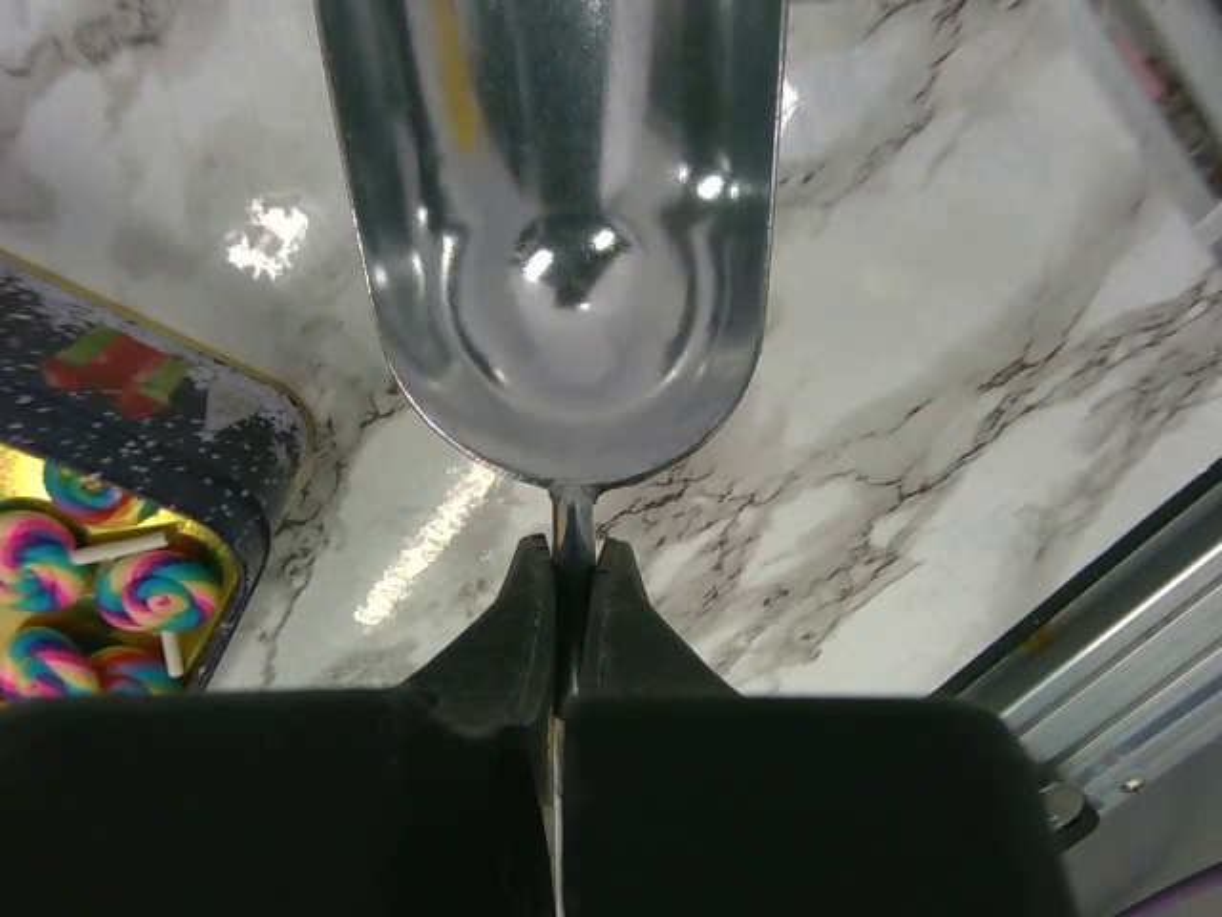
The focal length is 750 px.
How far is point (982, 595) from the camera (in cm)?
23.8
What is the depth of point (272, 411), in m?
0.160
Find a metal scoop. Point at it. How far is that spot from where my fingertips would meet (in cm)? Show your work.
Where the fingertips would meet: pixel (585, 562), depth ≈ 14.9 cm
Metal scoop: pixel (562, 161), depth ≈ 10.2 cm
Ahead = object depth − fingertip depth = 10.2 − 14.9 = -4.7 cm
Right of the fingertips ≈ -0.1 cm
Down from the fingertips ≈ -6.1 cm
Distance = √(ahead² + right² + down²) = √((-4.7)² + (-0.1)² + (-6.1)²) = 7.7 cm
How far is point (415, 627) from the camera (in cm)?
21.0
